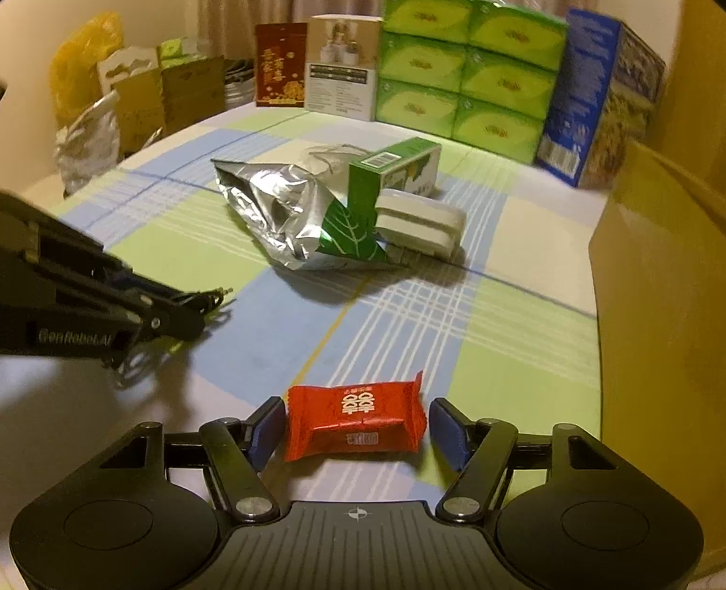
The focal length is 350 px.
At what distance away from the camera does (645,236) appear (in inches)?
6.98

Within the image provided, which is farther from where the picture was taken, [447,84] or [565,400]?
[447,84]

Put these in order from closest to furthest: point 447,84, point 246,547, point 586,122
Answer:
point 246,547
point 586,122
point 447,84

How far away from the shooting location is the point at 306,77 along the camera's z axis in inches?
20.44

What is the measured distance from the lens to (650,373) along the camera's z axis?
131 millimetres

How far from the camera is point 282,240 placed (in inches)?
9.27

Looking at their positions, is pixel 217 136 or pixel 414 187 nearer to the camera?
pixel 414 187

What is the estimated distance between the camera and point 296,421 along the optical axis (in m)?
0.126

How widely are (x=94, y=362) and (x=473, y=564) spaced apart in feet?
0.727

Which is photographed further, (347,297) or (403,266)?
(403,266)

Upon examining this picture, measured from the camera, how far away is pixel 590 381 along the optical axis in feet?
0.634

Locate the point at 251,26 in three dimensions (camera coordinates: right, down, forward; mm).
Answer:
(-519, -1301, 1275)

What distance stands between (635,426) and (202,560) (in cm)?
18.3

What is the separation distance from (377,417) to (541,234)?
28.3 centimetres

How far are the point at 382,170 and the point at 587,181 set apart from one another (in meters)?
0.380

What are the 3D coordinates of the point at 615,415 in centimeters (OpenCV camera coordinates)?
(14.2, 6.4, 15.3)

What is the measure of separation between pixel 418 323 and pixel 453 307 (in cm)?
3.0

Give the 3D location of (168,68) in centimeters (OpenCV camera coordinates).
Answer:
(-60.0, -72.9, 82.4)

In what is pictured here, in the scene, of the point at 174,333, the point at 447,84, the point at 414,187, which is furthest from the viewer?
the point at 447,84

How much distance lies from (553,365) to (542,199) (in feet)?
0.874

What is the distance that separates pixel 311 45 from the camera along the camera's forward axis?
1.564 ft

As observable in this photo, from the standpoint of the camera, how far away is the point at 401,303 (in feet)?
0.756

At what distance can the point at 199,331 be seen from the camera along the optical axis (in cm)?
18.5
